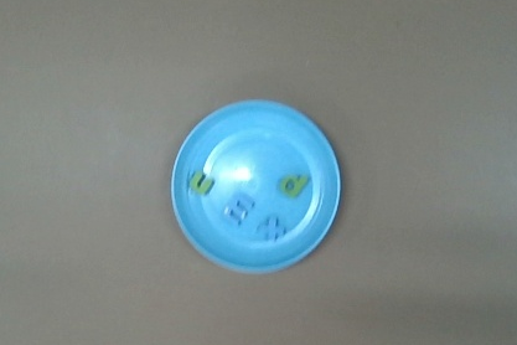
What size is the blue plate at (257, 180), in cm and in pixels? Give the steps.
True size ≈ 20.2 cm
Edges: (255, 101), (255, 272)
Size in the image = 272 − 101 = 171 px
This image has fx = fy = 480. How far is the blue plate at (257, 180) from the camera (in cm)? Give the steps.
Depth = focal length × true size ÷ size in the image = 480 × 20.2 ÷ 171 = 56.7 cm
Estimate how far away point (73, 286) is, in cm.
63.6
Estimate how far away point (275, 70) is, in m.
0.573
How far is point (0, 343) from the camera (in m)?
0.659
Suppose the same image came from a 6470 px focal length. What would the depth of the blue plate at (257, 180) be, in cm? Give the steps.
Depth = focal length × true size ÷ size in the image = 6470 × 20.2 ÷ 171 = 764.3 cm
